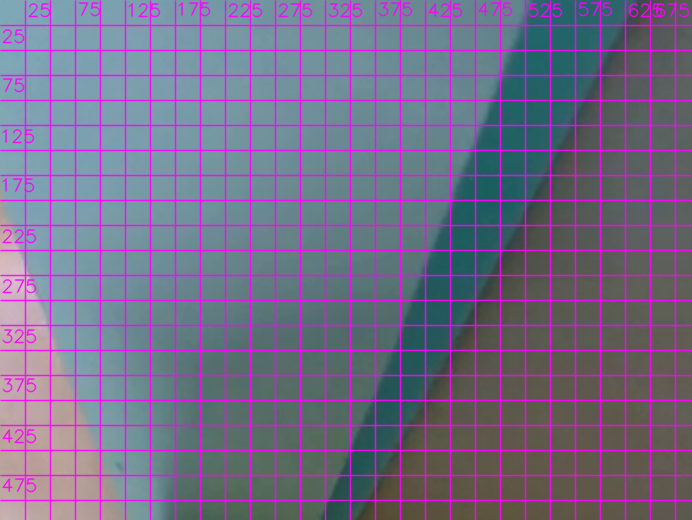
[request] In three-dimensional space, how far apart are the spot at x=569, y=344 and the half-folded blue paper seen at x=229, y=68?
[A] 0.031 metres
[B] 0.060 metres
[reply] [A]
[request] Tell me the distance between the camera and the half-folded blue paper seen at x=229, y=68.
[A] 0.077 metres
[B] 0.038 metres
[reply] [A]
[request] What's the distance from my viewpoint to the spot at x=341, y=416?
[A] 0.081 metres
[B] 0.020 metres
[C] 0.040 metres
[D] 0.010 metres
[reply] [A]
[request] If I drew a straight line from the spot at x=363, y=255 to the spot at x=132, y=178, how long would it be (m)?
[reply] 0.021 metres.
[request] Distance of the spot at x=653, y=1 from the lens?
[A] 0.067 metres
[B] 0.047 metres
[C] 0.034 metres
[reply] [A]
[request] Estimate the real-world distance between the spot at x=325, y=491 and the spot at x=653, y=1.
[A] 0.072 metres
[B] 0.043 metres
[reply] [B]
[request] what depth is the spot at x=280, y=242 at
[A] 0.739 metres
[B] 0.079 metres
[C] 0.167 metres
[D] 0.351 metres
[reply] [B]
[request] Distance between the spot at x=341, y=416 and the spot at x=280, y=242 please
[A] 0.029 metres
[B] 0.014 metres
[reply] [B]
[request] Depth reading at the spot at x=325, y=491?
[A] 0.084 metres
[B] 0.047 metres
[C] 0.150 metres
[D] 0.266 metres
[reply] [A]
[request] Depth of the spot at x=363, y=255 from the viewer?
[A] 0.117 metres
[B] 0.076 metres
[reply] [B]
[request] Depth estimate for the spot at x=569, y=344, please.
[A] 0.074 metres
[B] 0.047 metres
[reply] [A]
